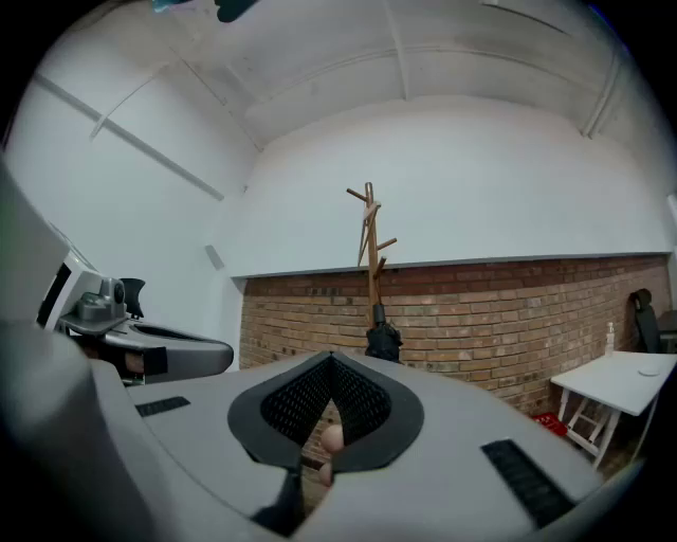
If I'm looking through this camera, how far away is the umbrella at pixel (383, 342)?
[A] 228mm
[B] 388mm
Answer: B
i need the depth for the spot at pixel (289, 256)
[A] 2178mm
[B] 454mm
[C] 207mm
[D] 994mm
Answer: D
Checking: how far is the spot at pixel (313, 325) from my camera right now?
[A] 493mm
[B] 976mm
Answer: B
As seen in the photo, which lies farther from the camera: the spot at pixel (334, 325) or the spot at pixel (416, 354)?
[A] the spot at pixel (334, 325)
[B] the spot at pixel (416, 354)
Answer: A
How much is the distance from the spot at pixel (288, 262) to the spot at pixel (416, 354)?
[A] 907mm
[B] 353mm
[C] 566mm
Answer: A
